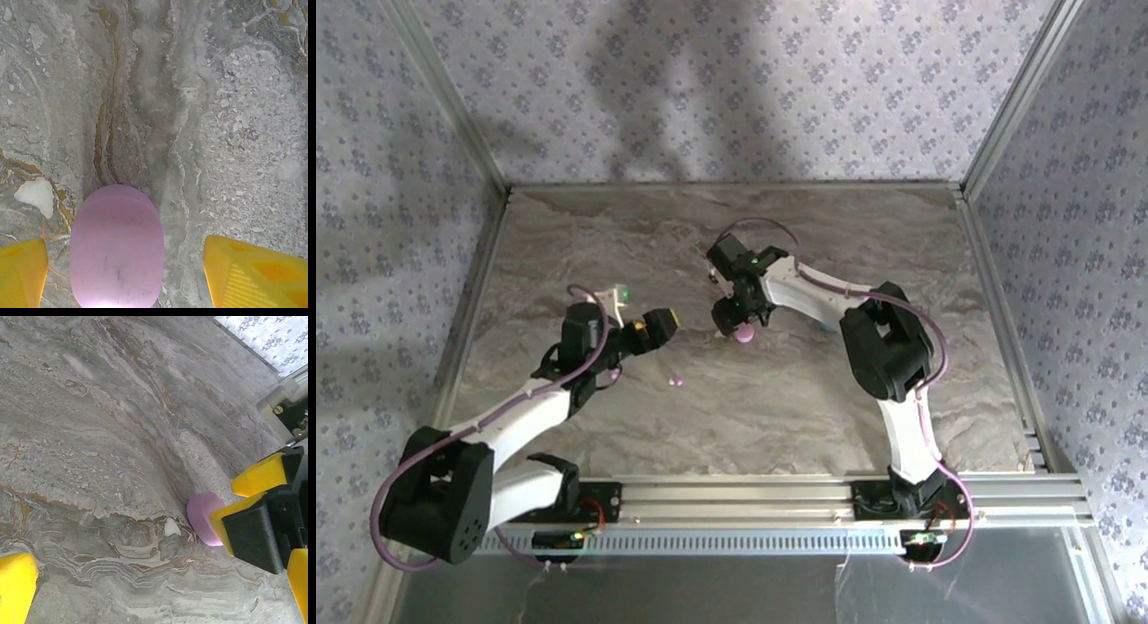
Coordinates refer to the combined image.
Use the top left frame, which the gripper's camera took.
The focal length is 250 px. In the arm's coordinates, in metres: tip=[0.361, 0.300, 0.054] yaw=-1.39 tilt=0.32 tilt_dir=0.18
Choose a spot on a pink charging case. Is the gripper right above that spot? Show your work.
Pink charging case: at (117, 247)
Going straight down, the gripper lands at: (125, 238)
Offset right in the picture ≈ -0.004 m
Offset up in the picture ≈ -0.003 m
Picture right, in the arm's axes = (cos(yaw), sin(yaw)) = (cos(-1.39), sin(-1.39)) = (0.180, -0.984)
Picture up, in the arm's axes = (-sin(yaw), cos(yaw)) = (0.984, 0.180)
Move = offset right × picture right + offset up × picture up = -0.004 × (0.180, -0.984) + (-0.003) × (0.984, 0.180) = (-0.004, 0.003) m
New position = tip + move = (0.361, 0.300) + (-0.004, 0.003) = (0.357, 0.303) m
Distance to move = √((-0.004)² + 0.003²) = 0.005 m
Lined up (within 0.02 m)? 0.005 < 0.02, so yes
